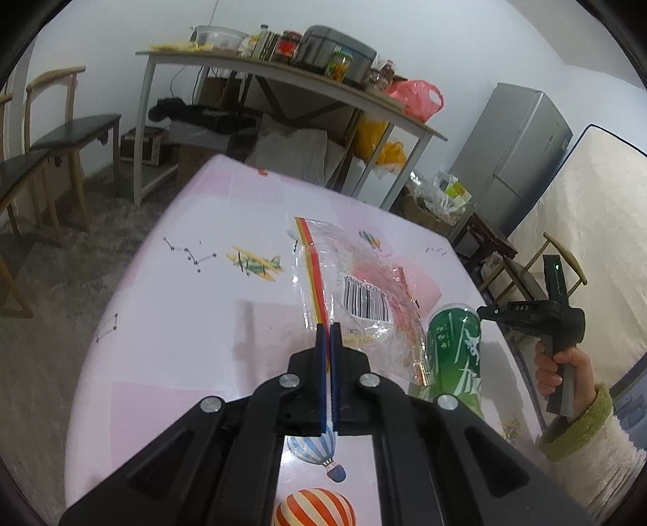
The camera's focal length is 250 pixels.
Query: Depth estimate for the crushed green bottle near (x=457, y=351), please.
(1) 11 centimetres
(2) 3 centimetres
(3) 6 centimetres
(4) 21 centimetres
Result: (4)
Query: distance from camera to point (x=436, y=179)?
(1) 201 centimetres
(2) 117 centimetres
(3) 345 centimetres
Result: (1)
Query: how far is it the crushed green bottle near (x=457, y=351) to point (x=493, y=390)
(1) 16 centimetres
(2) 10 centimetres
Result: (1)
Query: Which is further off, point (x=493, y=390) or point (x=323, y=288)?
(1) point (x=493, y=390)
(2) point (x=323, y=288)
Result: (1)
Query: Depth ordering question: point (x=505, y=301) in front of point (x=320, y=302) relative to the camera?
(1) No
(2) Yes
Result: (1)
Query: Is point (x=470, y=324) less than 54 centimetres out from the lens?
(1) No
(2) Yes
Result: (2)
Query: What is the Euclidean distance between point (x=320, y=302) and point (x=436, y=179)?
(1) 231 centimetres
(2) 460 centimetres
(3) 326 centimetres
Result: (1)
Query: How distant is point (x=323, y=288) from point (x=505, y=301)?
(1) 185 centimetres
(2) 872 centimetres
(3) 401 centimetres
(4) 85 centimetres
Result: (1)
